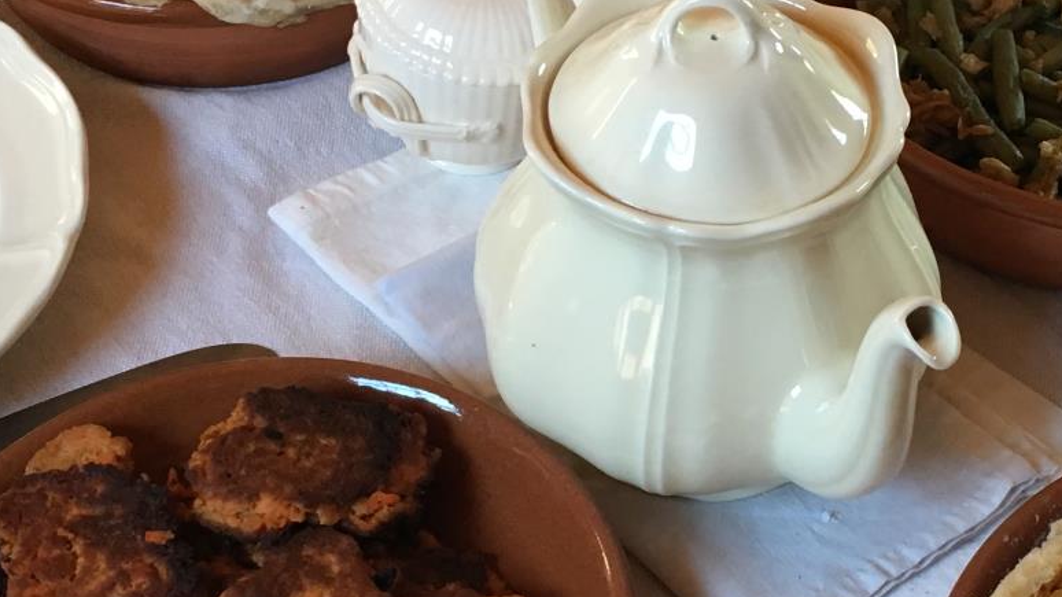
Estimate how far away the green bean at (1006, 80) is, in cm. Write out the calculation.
Edge pixels: (999, 28), (1015, 134)
Real size ≈ 5.2 cm
Size in pixels = sqrt((1015 - 999)^2 + (134 - 28)^2) = 107 px
Focal length ≈ 1810 px
Distance = focal length * real size / size in pixels = 1810 * 5.2 / 107 = 88.0 cm
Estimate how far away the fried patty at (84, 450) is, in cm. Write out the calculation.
Edge pixels: (27, 461), (132, 454)
Real size ≈ 4.2 cm
Size in pixels = sqrt((132 - 27)^2 + (461 - 454)^2) = 105 px
Distance = focal length * real size / size in pixels = 1810 * 4.2 / 105 = 72.4 cm
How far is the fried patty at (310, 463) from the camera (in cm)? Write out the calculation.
Edge pixels: (185, 470), (437, 457)
Real size ≈ 9.9 cm
Size in pixels = sqrt((437 - 185)^2 + (470 - 457)^2) = 252 px
Distance = focal length * real size / size in pixels = 1810 * 9.9 / 252 = 71.1 cm
